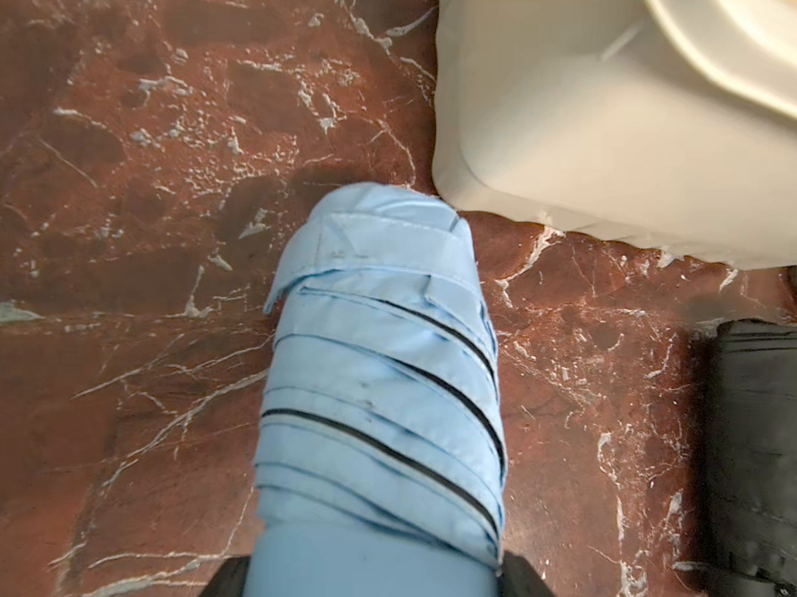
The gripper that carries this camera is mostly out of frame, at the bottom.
Compute the distance along the gripper's forward axis from the finger tips to the off-white storage box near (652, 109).
A. 2.7 inches
B. 5.8 inches
C. 12.4 inches
Answer: A. 2.7 inches
Tell me whether the off-white storage box is left or right of the end effector.
A. right
B. left
Answer: A. right
How far above or below the gripper's pointing line is the off-white storage box in the wrist camera image?
A. up: 3.3 inches
B. down: 3.3 inches
Answer: A. up: 3.3 inches
